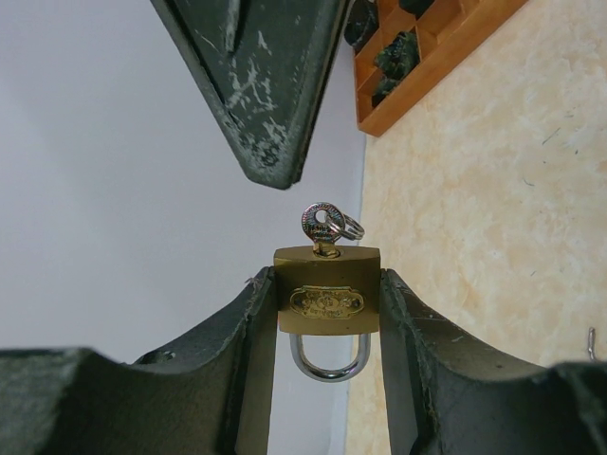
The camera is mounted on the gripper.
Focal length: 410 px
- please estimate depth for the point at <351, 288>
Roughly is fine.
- Estimated at 14 cm.
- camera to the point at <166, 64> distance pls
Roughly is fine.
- Depth: 68 cm.
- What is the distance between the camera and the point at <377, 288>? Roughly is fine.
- Depth: 14 cm.
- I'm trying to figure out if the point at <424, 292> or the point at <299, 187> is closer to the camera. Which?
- I'd say the point at <424, 292>.
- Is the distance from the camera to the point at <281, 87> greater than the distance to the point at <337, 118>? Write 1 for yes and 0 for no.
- 0
